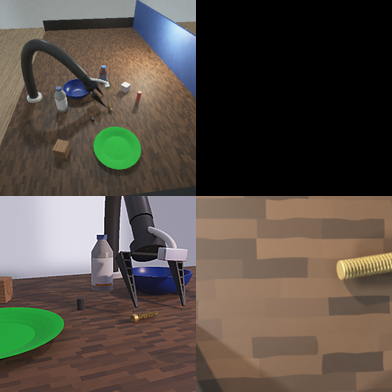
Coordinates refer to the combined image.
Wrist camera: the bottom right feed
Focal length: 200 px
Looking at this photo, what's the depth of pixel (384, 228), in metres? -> roughly 0.112 metres
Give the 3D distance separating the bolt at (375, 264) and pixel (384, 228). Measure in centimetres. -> roughly 2.7 centimetres
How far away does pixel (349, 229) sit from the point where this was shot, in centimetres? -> roughly 11.0 centimetres
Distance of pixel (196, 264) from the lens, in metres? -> roughly 0.100 metres
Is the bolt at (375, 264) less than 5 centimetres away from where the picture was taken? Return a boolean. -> false
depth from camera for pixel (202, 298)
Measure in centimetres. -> roughly 10.0 centimetres
